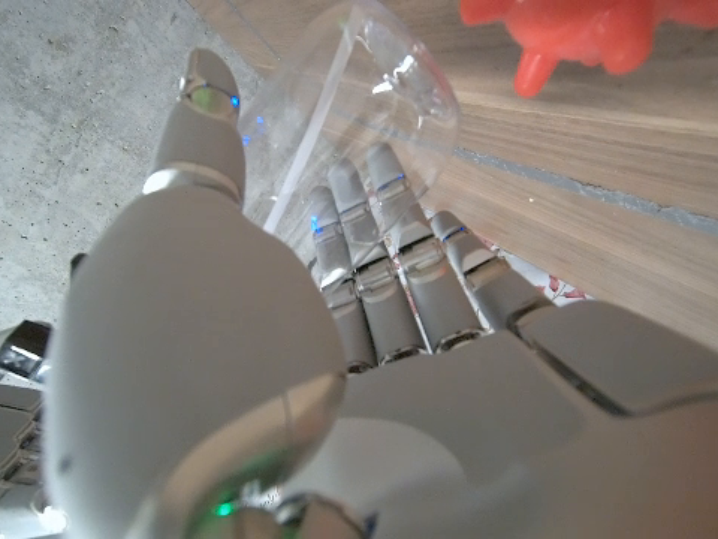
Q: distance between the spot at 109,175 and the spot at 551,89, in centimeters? 73.4 cm
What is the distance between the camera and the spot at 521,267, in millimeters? 545 mm
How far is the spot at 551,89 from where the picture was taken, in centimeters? 19.7 cm
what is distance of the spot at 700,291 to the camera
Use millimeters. 272 mm
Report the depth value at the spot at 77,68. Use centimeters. 53.1 cm
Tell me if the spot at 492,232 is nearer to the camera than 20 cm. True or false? false
